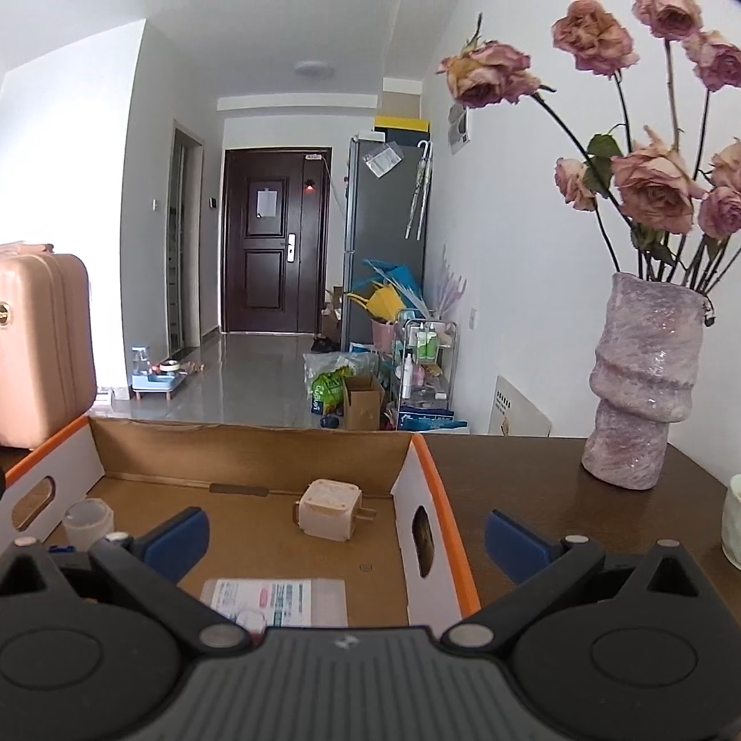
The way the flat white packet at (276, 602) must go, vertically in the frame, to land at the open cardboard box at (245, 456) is up.
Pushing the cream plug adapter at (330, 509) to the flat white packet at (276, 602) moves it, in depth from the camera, closer
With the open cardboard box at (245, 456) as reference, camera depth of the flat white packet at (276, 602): closer.
